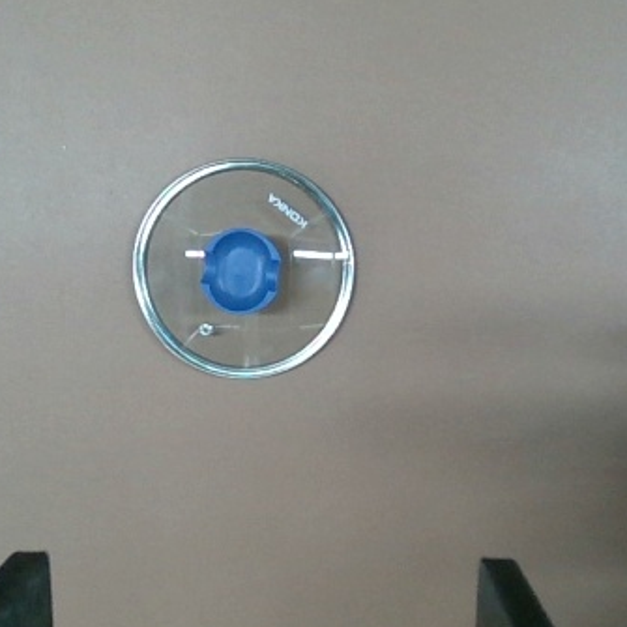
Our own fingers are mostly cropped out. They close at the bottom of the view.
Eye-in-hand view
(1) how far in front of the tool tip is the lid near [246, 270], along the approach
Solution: 36 centimetres
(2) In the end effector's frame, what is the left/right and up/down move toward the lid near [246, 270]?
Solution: 4 centimetres left and 7 centimetres up
